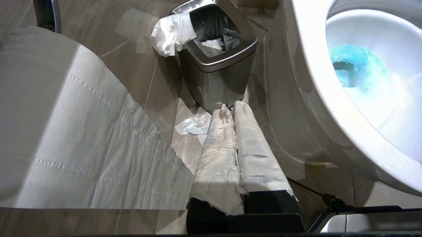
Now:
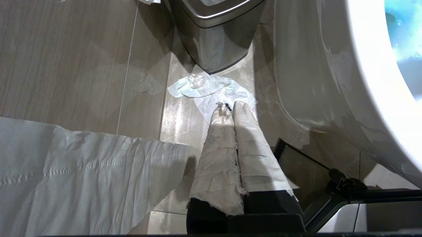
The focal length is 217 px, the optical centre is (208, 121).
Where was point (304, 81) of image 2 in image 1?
[291, 116]
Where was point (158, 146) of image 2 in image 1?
[171, 153]
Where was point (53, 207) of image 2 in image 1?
[119, 141]
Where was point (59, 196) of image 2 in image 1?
[122, 137]
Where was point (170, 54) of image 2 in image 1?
[178, 99]
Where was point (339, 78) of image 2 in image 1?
[307, 100]
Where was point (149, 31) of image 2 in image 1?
[164, 78]
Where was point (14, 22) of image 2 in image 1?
hidden
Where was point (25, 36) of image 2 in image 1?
hidden
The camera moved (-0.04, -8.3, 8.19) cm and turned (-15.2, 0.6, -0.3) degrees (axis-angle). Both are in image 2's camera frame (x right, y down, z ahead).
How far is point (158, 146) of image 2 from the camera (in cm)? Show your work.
In image 1: (171, 153)
Lens distortion: small
With the camera's turn undone = (171, 153) rotated by (15.2, -0.6, 0.3) degrees = (169, 95)
Disparity in y = 95 - 146 = -51 px
Pixels from centre = 95 - 121 = -26 px
Depth = (focal length × move down - pixels from centre × move ahead) / disparity = (217 × (-8.3) - (-26) × 8.19) / (-51) = (-1801.1 - (-212.94)) / (-51) = -1588.16 / (-51) = 31.1 cm
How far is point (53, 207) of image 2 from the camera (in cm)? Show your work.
In image 1: (119, 141)
Lens distortion: small
With the camera's turn undone = (119, 141) rotated by (15.2, -0.6, 0.3) degrees = (115, 82)
Disparity in y = 82 - 207 = -125 px
Pixels from centre = 82 - 121 = -39 px
Depth = (focal length × move down - pixels from centre × move ahead) / disparity = (217 × (-8.3) - (-39) × 8.19) / (-125) = (-1801.1 - (-319.41)) / (-125) = -1481.69 / (-125) = 11.9 cm
